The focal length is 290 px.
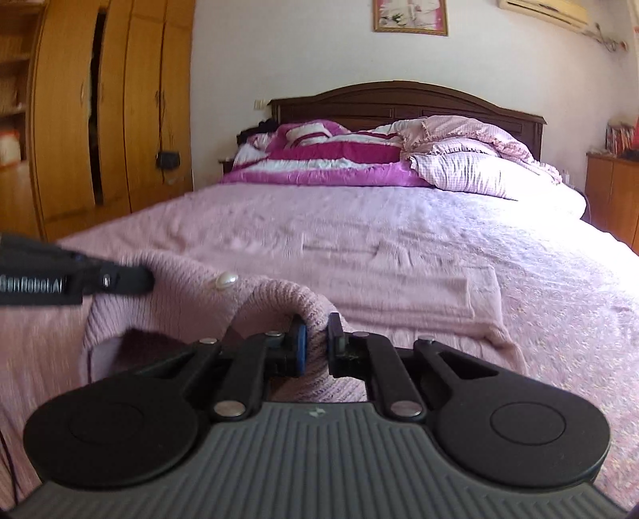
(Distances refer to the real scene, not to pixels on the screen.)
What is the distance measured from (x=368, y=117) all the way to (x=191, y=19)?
2099 mm

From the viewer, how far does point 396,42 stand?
5.887ft

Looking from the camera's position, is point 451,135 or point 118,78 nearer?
point 451,135

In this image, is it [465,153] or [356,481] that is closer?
[356,481]

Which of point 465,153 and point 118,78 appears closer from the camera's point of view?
point 465,153

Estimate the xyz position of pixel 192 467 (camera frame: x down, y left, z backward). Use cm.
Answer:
(3.9, 2.3, -3.9)

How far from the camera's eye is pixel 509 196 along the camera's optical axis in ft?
3.746

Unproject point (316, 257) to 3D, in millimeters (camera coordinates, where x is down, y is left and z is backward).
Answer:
(11, 3, -456)

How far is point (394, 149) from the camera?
1.616 metres

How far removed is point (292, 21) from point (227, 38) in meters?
0.654

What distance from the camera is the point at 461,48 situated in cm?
165.4

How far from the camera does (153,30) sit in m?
1.734

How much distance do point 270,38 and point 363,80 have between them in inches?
35.94

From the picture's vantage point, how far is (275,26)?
6.547ft

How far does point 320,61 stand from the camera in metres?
2.021

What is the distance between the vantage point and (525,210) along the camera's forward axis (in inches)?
37.16

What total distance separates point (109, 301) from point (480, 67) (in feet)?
7.993

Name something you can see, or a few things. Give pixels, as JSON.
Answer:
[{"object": "bedspread", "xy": [399, 224]}]
